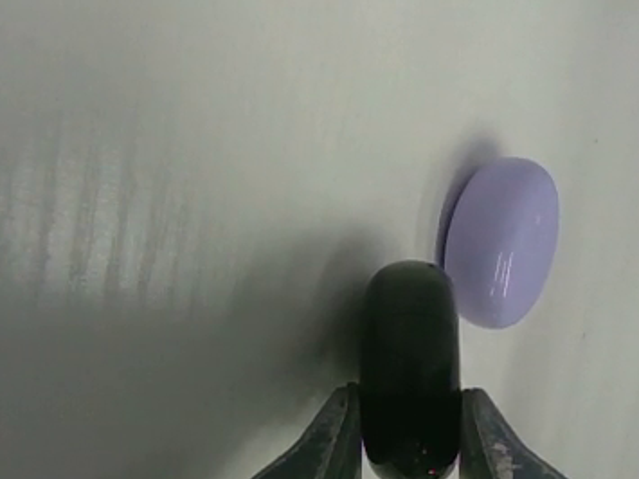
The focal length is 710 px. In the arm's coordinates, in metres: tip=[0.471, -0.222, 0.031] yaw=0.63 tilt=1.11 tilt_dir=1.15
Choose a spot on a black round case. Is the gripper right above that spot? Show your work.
Black round case: pixel (411, 373)
Spot straight below the gripper: (334, 376)
Error right in the picture ≈ -0.009 m, ignoring height (the point only appears right of the landing spot because of the viewpoint)
Error up in the picture ≈ 0.011 m
Picture right, in the arm's axes = (cos(yaw), sin(yaw)) = (cos(0.63), sin(0.63)) = (0.808, 0.589)
Picture up, in the arm's axes = (-sin(yaw), cos(yaw)) = (-0.589, 0.808)
Move = error right × picture right + error up × picture up = -0.009 × (0.808, 0.589) + 0.011 × (-0.589, 0.808) = (-0.014, 0.004) m
Target = tip + move = (0.471, -0.222) + (-0.014, 0.004) = (0.457, -0.218) m
Length of the move = √((-0.014)² + 0.004²) = 0.015 m
Lined up (within 0.02 m)? 0.015 < 0.02, so yes
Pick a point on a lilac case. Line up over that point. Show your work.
Lilac case: pixel (501, 238)
Spot straight below the gripper: (334, 376)
Error right in the picture ≈ 0.052 m
Error up in the picture ≈ 0.020 m
Picture right, in the arm's axes = (cos(yaw), sin(yaw)) = (cos(0.63), sin(0.63)) = (0.808, 0.589)
Picture up, in the arm's axes = (-sin(yaw), cos(yaw)) = (-0.589, 0.808)
Move = error right × picture right + error up × picture up = 0.052 × (0.808, 0.589) + 0.020 × (-0.589, 0.808) = (0.030, 0.047) m
Target = tip + move = (0.471, -0.222) + (0.030, 0.047) = (0.501, -0.175) m
Length of the move = √(0.030² + 0.047²) = 0.056 m
Lined up before the move (within 0.02 m)? 0.056 ≥ 0.02, so no
